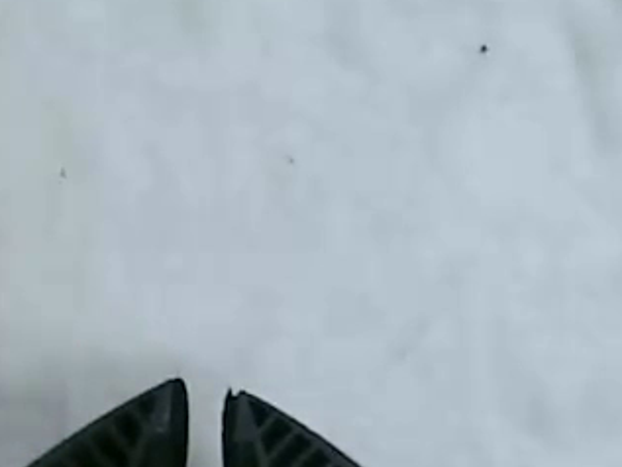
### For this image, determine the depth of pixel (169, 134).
17.6 centimeters

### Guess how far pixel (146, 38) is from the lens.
17.9 centimeters

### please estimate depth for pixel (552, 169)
18.2 centimeters

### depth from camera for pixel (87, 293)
16.8 centimeters

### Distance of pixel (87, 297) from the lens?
16.8 centimeters

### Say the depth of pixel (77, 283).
16.8 centimeters

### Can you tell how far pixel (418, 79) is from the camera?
18.4 centimeters

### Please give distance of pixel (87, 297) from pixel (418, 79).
7.9 centimeters

